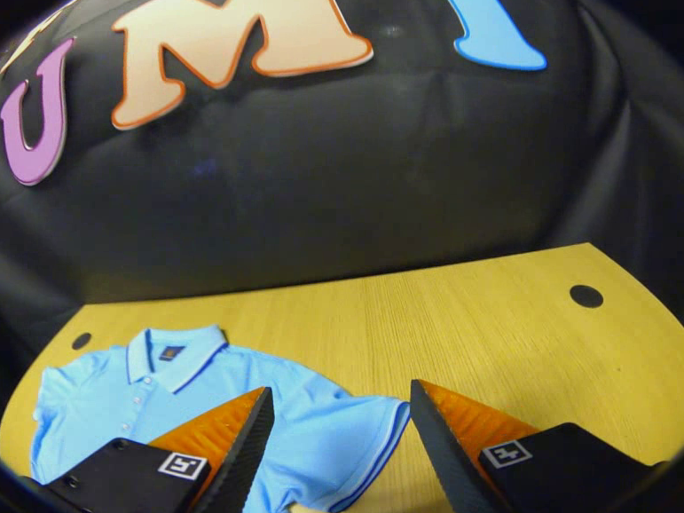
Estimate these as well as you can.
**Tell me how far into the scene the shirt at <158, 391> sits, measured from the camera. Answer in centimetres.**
25.0 centimetres.

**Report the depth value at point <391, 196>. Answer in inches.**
14.3 inches.

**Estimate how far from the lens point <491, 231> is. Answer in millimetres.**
395 millimetres.

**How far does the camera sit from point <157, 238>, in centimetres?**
36.8 centimetres.

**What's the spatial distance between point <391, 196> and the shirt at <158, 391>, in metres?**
0.409 metres.

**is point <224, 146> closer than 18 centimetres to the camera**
No.

